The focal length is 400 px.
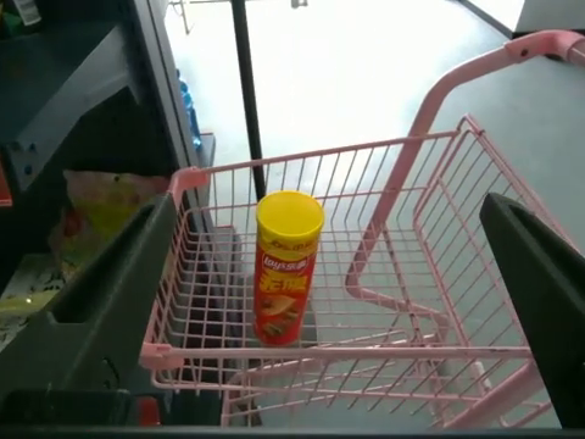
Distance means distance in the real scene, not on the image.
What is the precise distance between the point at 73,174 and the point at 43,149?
1.149 feet

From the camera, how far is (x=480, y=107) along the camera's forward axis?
213.8 cm

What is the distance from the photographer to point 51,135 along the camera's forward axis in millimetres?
336

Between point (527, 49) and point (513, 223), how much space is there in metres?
0.60

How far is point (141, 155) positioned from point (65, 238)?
16.7 cm

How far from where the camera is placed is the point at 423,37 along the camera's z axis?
270.5 cm

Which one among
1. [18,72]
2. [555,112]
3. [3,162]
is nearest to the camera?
[3,162]

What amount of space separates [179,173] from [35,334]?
55.1 cm

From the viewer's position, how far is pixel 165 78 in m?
0.61

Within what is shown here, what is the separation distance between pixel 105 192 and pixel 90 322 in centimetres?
63.5

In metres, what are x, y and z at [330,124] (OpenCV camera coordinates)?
(0.214, -0.513, 2.165)

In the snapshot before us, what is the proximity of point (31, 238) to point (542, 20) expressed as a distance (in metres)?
3.36

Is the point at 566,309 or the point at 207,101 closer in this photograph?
the point at 566,309

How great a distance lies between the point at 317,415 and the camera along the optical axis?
40.68 inches

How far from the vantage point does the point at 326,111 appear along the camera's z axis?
2.25m

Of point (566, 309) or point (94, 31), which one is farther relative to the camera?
point (94, 31)

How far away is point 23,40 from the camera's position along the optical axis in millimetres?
456

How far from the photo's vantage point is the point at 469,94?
7.312 feet

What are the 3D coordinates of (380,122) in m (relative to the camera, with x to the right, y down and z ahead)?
(0.485, -0.527, 2.161)

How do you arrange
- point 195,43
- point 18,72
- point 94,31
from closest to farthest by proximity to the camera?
point 18,72
point 94,31
point 195,43

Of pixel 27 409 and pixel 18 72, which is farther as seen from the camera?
pixel 18 72

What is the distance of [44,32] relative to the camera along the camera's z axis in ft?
1.55

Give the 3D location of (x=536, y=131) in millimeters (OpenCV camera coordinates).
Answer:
(1228, -443, 1973)
